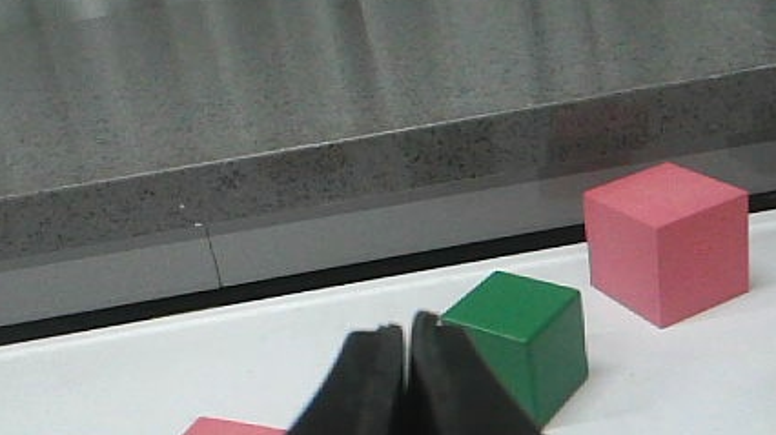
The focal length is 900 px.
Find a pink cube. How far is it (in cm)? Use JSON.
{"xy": [663, 224], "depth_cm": 44.5}
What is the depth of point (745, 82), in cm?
52.6
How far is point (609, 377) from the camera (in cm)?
43.4
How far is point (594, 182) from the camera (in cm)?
55.0
